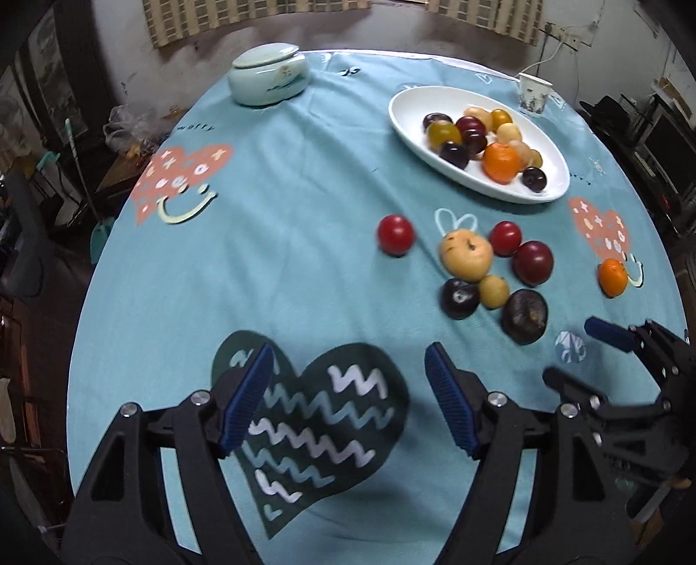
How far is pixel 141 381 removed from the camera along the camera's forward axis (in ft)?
0.532

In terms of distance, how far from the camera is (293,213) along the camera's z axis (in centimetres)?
23.8

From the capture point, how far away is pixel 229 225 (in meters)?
0.231

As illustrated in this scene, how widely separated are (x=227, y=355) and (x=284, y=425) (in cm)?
6.6

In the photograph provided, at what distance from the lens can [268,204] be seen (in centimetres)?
24.2

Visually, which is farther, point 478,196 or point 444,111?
point 444,111

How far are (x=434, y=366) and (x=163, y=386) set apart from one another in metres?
0.200

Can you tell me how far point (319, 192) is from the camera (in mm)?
251

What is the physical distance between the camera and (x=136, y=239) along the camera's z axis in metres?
0.223

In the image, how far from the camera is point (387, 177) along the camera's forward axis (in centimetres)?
26.1

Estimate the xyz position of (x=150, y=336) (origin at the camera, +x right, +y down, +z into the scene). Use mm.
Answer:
(-170, 52, 181)

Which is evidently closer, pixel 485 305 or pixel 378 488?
pixel 378 488

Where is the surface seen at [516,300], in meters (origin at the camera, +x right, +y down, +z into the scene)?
(0.132, 0.020, 0.180)

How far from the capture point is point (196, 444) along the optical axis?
53mm

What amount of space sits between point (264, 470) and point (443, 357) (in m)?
0.144

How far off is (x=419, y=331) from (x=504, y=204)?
177 mm

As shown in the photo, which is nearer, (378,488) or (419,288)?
(378,488)
